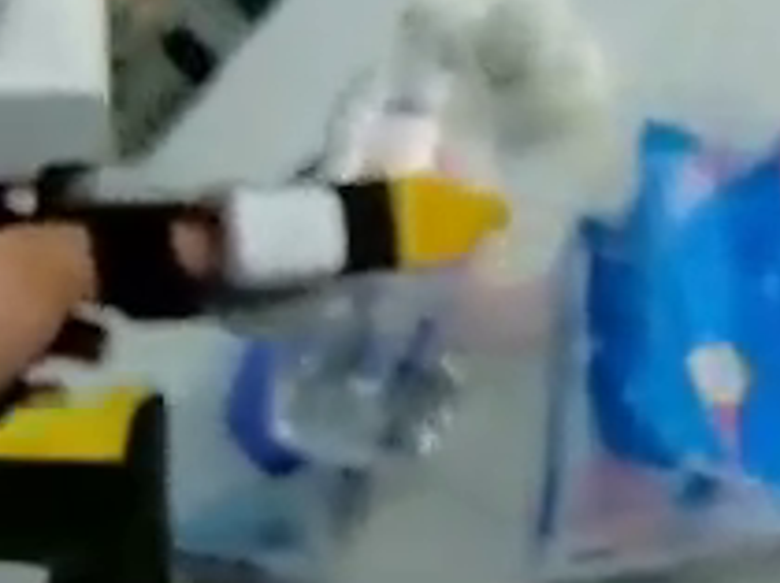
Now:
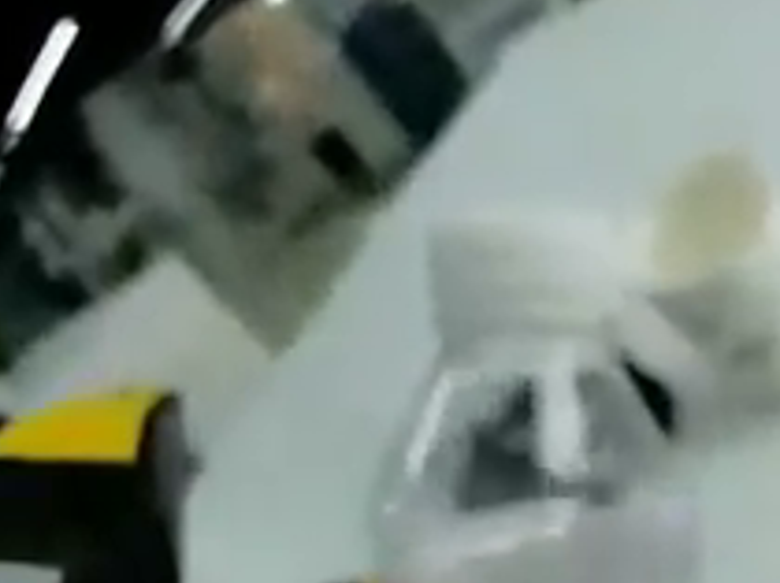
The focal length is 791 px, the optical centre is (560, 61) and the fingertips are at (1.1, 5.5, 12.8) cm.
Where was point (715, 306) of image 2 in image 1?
[470, 38]
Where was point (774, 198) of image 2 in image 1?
out of view
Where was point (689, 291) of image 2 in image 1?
[451, 17]
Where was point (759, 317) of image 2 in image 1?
[511, 44]
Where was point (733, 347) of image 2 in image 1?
[489, 75]
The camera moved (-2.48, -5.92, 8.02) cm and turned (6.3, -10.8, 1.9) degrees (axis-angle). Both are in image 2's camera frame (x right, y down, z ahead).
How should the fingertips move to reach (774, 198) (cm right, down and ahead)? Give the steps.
Match in image 1: out of view, so can't triangulate
Depth ~ 25.7 cm
Right of the camera ~ 7.2 cm
Down from the camera ~ 4.6 cm
Offset = (right, down, depth) - fingertips = (7.2, 4.6, 25.7) - (1.1, 5.5, 12.8) = (6.1, -0.9, 12.9) cm
Is that point where the fingertips would close? no
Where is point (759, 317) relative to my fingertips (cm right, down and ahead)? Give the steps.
Match in image 1: (511, 44)
Lens distortion: too large to triangulate
Depth ~ 25.5 cm
Right of the camera ~ 6.8 cm
Down from the camera ~ 8.8 cm
Offset = (right, down, depth) - fingertips = (6.8, 8.8, 25.5) - (1.1, 5.5, 12.8) = (5.7, 3.3, 12.7) cm
Is that point where the fingertips would close? no
